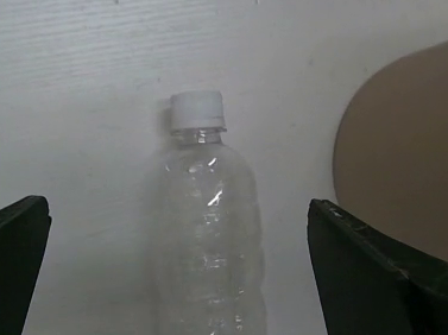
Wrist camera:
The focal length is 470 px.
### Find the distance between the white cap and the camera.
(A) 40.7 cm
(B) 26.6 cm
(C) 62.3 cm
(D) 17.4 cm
B

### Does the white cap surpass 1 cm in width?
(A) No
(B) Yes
B

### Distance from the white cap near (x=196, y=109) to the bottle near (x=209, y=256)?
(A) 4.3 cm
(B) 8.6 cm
B

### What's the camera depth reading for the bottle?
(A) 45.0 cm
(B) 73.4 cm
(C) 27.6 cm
C

